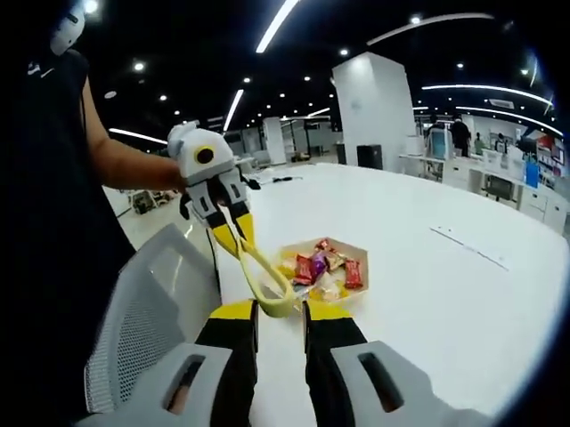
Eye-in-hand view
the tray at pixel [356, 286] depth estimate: 30 cm.
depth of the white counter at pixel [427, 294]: 24 cm.
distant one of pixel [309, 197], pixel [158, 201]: Pixel [158, 201].
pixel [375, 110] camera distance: 236 cm.
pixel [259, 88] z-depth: 380 cm.
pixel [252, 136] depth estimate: 577 cm.
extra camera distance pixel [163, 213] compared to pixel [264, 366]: 404 cm.
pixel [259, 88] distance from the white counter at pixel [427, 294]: 492 cm.
